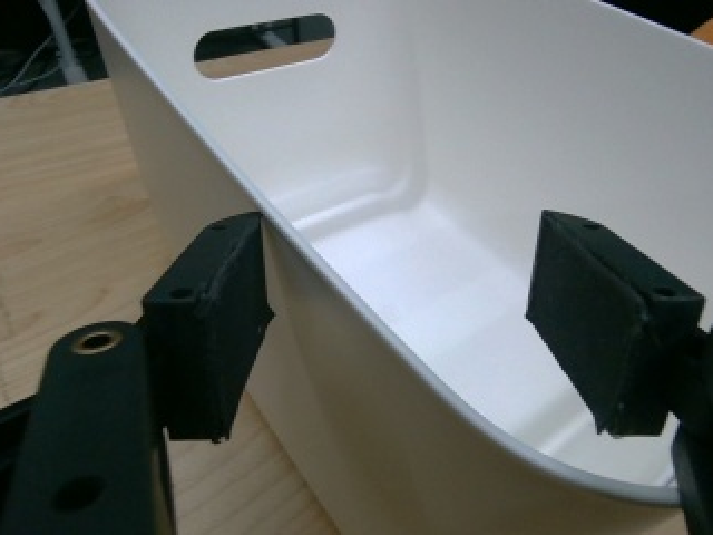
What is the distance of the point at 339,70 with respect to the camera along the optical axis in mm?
285

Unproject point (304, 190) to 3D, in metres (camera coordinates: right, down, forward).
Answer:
(-0.032, -0.048, 0.302)

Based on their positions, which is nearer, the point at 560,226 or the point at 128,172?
the point at 560,226

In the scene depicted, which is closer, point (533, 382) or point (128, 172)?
point (533, 382)

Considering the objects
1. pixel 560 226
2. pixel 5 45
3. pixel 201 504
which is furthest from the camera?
pixel 5 45

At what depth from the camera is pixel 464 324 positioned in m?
0.249

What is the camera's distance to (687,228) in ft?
0.696

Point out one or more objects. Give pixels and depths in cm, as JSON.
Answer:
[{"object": "bin", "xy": [524, 168], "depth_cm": 26.4}]

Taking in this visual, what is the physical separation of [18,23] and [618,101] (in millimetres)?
2175

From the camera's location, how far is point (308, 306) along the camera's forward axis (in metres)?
0.104

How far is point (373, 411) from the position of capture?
0.099 m

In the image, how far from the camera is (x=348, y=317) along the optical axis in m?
0.092

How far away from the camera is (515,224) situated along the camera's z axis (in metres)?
0.273

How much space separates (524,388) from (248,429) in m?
0.128

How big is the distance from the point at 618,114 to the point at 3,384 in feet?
1.011

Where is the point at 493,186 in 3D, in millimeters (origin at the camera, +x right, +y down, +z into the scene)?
(80, -47, 280)

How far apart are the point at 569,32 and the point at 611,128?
1.97 inches

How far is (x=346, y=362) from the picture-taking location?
10.1cm
